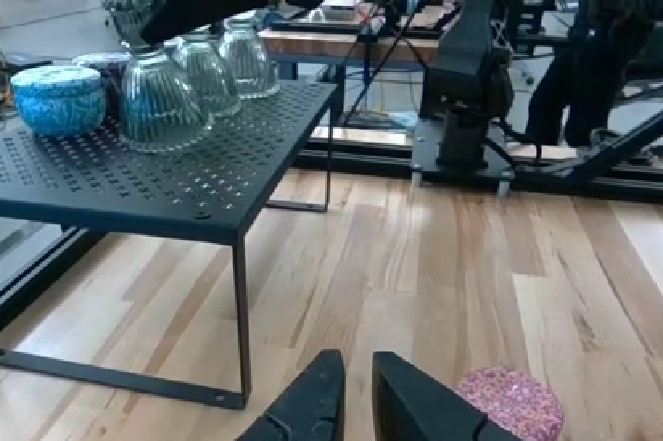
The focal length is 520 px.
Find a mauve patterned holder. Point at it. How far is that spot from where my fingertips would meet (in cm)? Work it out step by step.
Where the fingertips would meet: at (361, 387), depth ≈ 11.0 cm
Mauve patterned holder: at (499, 391), depth ≈ 30.9 cm
Forward = object depth - fingertip depth = 30.9 - 11.0 = 19.9 cm
Right of the fingertips ≈ 10.1 cm
Down from the fingertips ≈ 3.8 cm
Total distance = √(forward² + right² + down²) = √(19.9² + 10.1² + 3.8²) = 22.6 cm
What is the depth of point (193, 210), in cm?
28.4
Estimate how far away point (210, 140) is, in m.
0.376
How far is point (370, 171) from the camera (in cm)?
67.9
